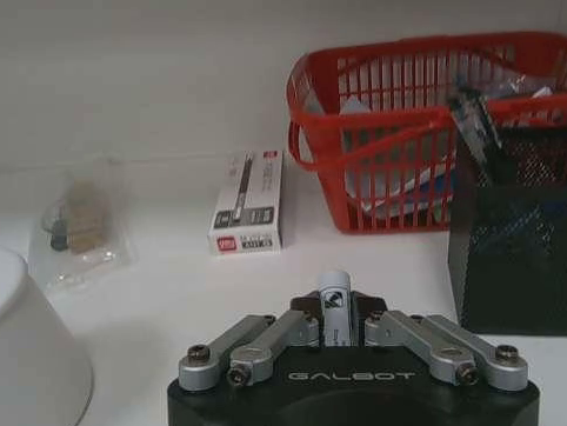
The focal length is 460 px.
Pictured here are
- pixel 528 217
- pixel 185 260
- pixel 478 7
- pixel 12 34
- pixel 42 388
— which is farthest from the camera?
pixel 12 34

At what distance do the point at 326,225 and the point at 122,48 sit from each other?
0.925 ft

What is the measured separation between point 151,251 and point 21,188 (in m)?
0.237

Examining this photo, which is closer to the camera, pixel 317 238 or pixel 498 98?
pixel 317 238

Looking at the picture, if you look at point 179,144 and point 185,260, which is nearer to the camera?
point 185,260

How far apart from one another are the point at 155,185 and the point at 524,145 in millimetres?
366

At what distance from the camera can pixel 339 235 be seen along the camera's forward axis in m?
0.384

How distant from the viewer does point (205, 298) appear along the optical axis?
0.346 metres

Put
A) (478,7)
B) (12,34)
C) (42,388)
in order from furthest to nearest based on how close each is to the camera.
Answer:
(12,34), (478,7), (42,388)

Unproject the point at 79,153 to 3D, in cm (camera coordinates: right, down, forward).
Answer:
(-24.1, -7.1, 55.7)

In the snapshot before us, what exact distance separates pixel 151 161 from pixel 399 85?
0.973 ft

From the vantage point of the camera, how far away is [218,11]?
1.459ft

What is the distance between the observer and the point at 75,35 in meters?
0.476

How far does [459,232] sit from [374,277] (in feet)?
0.265

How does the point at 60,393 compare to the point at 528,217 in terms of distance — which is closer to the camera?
the point at 528,217

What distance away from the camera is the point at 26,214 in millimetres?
491

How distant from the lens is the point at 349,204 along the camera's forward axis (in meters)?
0.360

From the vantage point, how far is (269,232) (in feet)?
1.220

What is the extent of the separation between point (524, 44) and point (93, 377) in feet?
1.489

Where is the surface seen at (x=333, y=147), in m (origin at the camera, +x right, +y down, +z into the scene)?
(0.036, -0.046, 0.322)

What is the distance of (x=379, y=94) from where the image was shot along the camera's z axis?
46.1cm

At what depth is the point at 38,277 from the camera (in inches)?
15.64

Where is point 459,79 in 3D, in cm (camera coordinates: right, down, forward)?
(17.6, -13.3, 44.4)
